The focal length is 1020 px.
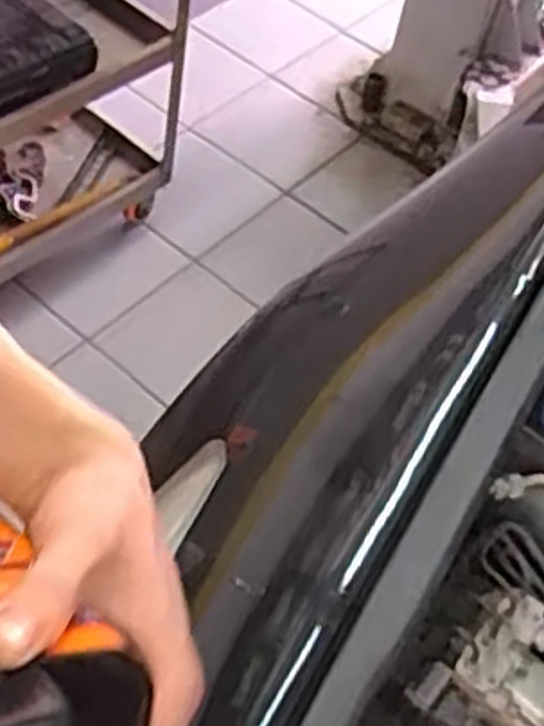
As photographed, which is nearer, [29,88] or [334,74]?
[29,88]

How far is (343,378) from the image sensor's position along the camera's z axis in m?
0.849

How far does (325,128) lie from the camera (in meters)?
2.510

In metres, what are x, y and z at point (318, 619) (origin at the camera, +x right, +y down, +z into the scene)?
(0.031, 0.172, 0.723)

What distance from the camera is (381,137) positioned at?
2449 millimetres

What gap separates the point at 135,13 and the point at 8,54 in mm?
323

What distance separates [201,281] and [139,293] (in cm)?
14.9

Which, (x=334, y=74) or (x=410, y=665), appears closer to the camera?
(x=410, y=665)

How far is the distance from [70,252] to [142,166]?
265 millimetres

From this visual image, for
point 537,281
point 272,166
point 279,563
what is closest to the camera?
point 279,563

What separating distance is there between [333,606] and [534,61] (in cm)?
188.8

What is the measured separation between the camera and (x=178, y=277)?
7.104 feet

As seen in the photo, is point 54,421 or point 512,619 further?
point 512,619

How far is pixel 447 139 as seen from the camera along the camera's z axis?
2.368 m

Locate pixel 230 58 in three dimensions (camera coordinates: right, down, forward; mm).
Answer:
(-108, -804, 2619)

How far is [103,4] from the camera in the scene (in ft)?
6.298

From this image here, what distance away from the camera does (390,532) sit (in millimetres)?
748

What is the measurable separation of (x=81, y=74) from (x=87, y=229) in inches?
22.87

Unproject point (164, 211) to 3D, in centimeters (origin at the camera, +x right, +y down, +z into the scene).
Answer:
(-23.5, -33.1, 218.7)

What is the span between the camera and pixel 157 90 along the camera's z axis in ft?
7.742

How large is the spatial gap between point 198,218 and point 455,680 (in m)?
1.564

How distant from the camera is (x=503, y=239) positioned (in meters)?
0.957

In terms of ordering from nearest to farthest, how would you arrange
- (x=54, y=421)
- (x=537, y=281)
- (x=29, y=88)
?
(x=54, y=421), (x=537, y=281), (x=29, y=88)
